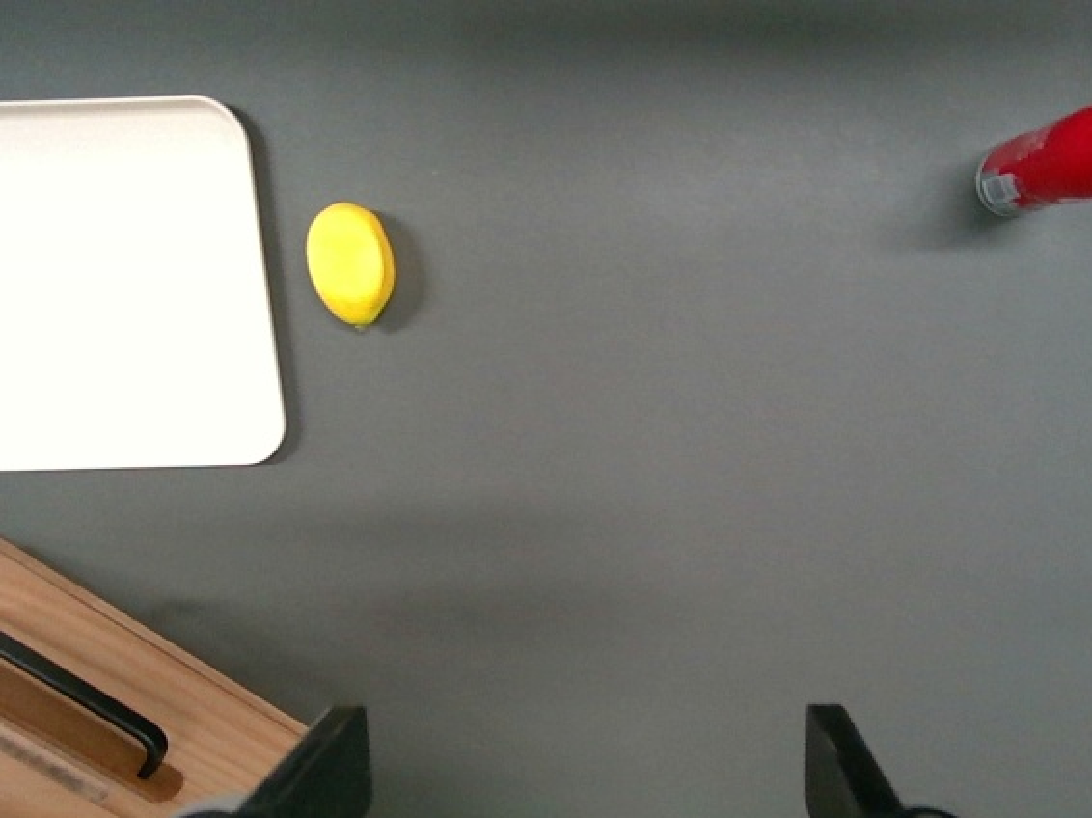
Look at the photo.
For the thin black metal bar handle seen at (14, 651) to end up where the yellow lemon seen at (350, 255) is, the camera-frame move is 8 inches to the right, 11 inches up and 1 inch forward.
compared to the red bottle, the thin black metal bar handle is more to the left in this shot.
Toward the thin black metal bar handle, the red bottle must move in the image in this vertical direction: down.
